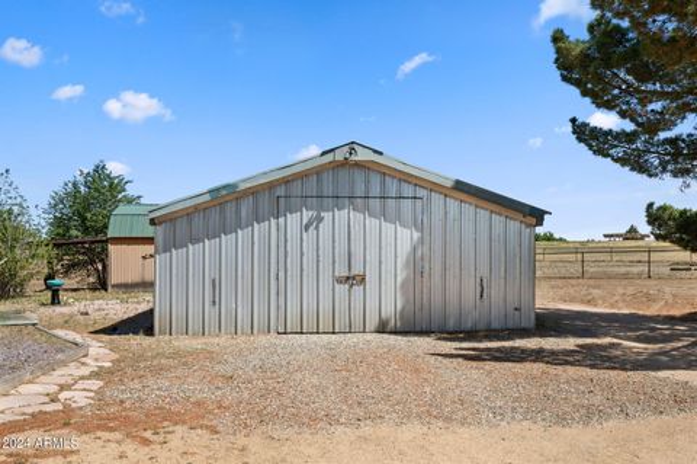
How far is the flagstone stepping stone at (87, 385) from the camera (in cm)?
660.2
